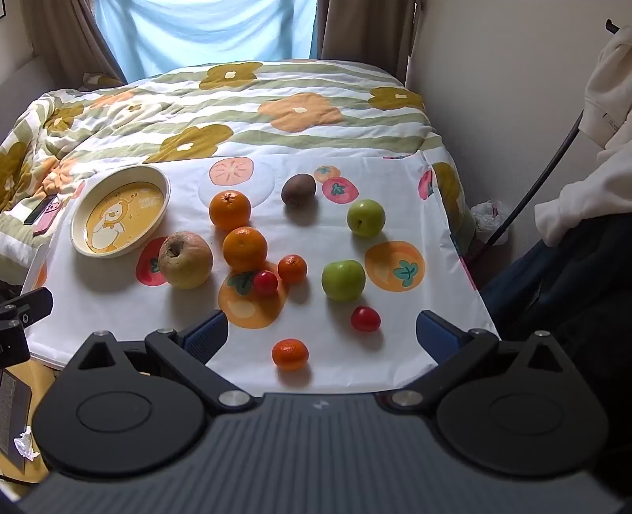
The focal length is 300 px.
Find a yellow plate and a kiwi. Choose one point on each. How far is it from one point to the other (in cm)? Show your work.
Yellow plate: pixel (119, 213), depth ≈ 42.2 cm
Kiwi: pixel (299, 189), depth ≈ 43.5 cm
Difference across the image ≈ 31.6 cm
Depth difference = 43.5 − 42.2 = 1.3 cm
Straight-line distance = √(difference across the image² + depth difference²) = √(31.6² + 1.3²) = 31.6 cm
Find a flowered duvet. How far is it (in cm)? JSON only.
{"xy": [326, 108], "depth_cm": 97.8}
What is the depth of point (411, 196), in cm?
48.5
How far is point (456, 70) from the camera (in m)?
0.95
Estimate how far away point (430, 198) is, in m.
0.44
